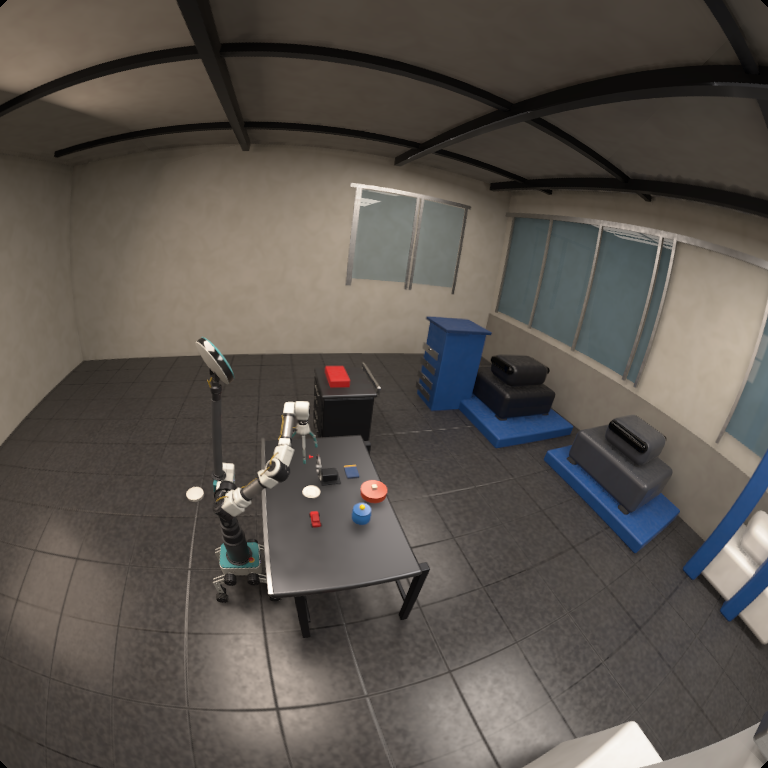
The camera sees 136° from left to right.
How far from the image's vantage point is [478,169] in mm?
5036

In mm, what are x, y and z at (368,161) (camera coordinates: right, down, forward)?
(-295, -4230, 5162)

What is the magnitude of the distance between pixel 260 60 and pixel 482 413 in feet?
17.138

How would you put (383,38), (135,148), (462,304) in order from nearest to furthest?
(383,38), (135,148), (462,304)

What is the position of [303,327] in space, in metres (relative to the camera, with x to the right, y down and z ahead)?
(-1.618, -1.136, 6.318)

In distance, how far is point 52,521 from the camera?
182.1 cm

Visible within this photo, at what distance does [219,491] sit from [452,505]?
2461mm

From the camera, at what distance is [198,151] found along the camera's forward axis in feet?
13.458

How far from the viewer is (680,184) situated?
2.184 meters

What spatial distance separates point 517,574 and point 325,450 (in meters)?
2.070

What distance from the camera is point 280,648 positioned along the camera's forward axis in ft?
5.403

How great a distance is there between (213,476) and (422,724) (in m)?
2.064

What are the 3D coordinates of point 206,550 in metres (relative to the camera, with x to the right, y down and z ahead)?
(-1.533, 1.438, 2.254)

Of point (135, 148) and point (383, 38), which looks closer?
point (383, 38)

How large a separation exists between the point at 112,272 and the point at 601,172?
8496 millimetres

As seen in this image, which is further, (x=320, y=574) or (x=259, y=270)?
(x=259, y=270)

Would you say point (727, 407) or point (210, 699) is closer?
point (210, 699)

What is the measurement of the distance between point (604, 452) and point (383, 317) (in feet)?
16.205

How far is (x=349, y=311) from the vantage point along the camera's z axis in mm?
6465

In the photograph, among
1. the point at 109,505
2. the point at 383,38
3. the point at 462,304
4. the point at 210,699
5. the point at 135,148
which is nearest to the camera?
the point at 210,699

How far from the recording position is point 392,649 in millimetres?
1767

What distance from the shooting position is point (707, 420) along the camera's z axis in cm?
273.4

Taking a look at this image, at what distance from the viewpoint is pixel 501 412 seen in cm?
458.7
